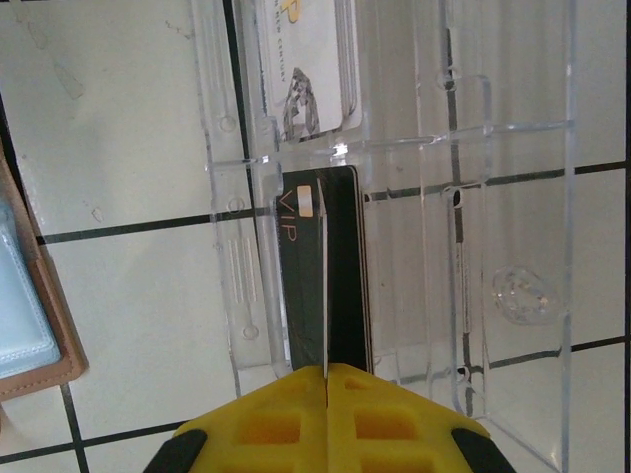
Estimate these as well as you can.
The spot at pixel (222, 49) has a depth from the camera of 17.3 centimeters.
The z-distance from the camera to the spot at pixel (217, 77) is 17.5 centimeters.
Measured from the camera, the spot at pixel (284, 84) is 13.6 centimeters away.
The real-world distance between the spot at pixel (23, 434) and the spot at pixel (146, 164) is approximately 13.9 centimeters.
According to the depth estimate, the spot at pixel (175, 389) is 19.0 centimeters from the camera.
